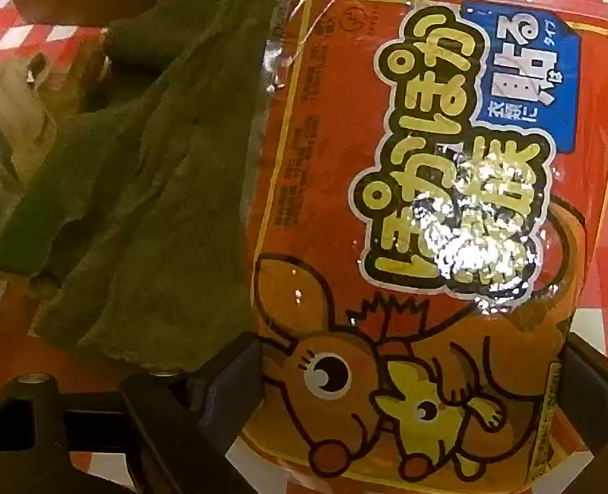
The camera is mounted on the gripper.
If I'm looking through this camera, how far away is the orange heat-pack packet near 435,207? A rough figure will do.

13 cm

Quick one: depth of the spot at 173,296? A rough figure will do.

20 cm

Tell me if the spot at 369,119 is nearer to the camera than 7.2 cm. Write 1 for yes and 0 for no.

0

